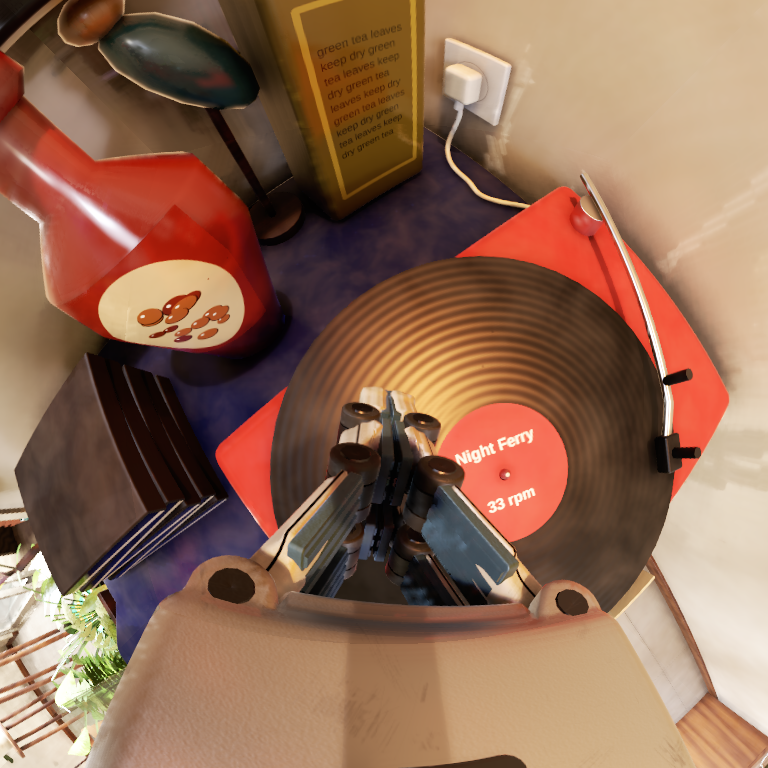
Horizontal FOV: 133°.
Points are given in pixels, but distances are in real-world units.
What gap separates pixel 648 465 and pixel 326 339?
249mm

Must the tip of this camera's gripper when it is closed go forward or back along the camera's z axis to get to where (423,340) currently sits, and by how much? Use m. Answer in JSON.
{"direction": "forward", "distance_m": 0.064}

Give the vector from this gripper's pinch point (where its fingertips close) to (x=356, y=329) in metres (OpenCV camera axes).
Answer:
(-0.016, -0.066, 0.068)

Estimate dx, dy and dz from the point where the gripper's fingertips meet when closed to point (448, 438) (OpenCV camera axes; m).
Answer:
(0.041, 0.003, 0.052)

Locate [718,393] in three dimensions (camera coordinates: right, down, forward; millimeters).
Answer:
(315, 9, 198)

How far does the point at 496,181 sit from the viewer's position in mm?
330

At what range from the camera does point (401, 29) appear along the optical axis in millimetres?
145

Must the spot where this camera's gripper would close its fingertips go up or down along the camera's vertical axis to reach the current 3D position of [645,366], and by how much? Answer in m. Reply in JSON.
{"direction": "up", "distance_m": 0.043}

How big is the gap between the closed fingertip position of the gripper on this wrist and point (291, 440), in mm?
82

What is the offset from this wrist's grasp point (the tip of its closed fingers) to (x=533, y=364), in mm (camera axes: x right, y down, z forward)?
(100, -43, 56)

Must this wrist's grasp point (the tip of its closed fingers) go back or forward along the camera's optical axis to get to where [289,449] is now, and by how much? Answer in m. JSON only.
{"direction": "forward", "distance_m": 0.058}

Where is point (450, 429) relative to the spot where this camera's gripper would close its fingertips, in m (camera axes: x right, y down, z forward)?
(0.043, -0.002, 0.053)

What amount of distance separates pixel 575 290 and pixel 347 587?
260mm

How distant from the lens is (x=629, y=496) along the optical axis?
0.594ft

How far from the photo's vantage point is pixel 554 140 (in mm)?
234

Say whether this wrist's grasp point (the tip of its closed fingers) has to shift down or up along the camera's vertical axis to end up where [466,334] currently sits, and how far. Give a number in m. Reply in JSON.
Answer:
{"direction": "up", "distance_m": 0.062}

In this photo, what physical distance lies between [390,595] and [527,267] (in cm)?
24.3

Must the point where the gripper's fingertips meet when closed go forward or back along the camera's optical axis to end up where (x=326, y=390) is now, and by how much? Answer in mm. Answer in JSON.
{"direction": "forward", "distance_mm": 63}

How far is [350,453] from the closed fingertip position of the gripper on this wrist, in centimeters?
5.7

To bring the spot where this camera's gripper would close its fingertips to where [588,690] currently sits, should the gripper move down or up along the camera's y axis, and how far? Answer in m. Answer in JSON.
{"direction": "down", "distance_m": 0.016}
